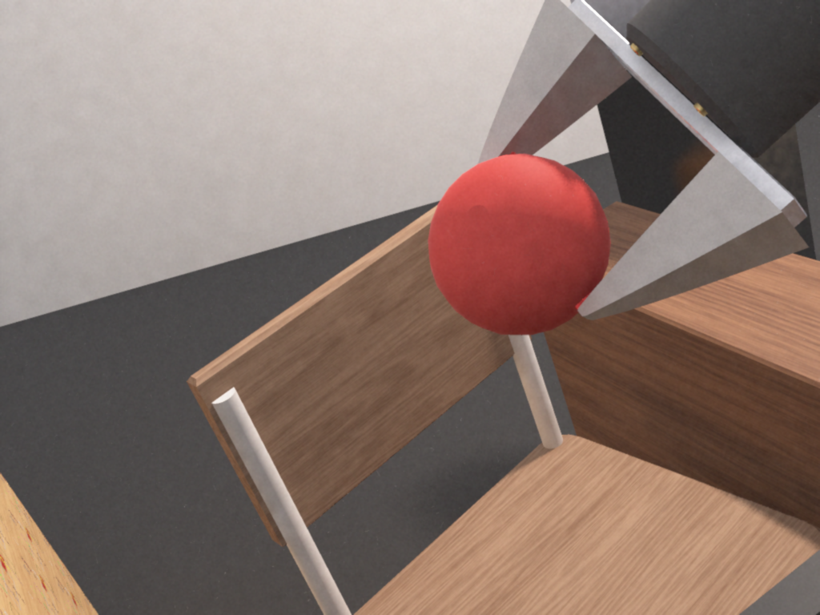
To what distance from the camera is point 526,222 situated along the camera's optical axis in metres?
0.31

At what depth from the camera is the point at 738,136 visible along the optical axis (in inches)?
12.01

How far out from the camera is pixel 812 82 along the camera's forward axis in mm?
299

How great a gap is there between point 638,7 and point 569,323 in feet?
1.50

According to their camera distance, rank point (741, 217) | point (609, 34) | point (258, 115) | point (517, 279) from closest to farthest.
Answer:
1. point (741, 217)
2. point (517, 279)
3. point (609, 34)
4. point (258, 115)

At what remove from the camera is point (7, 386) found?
3275mm

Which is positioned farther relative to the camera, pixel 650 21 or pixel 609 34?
pixel 609 34

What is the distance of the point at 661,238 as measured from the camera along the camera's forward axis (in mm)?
307

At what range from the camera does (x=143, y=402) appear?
9.352 feet

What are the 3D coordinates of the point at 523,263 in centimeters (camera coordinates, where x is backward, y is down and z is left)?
(-31.3, -1.4, -3.6)

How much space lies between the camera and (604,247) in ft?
1.07

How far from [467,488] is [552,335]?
0.63m

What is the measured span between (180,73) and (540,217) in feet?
10.20

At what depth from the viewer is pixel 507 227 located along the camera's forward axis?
0.31m

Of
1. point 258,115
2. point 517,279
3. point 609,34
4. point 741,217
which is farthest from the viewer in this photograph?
point 258,115

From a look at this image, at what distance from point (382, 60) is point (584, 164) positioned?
2.455 feet

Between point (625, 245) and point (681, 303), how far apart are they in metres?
0.19

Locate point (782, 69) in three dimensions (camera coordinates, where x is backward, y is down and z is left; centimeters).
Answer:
(-29.4, -7.2, -11.2)

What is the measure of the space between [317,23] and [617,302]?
2959 millimetres

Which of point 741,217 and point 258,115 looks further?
point 258,115

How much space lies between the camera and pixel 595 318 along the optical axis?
1.073ft

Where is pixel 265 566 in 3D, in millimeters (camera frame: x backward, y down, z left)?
(-2042, 542, 302)
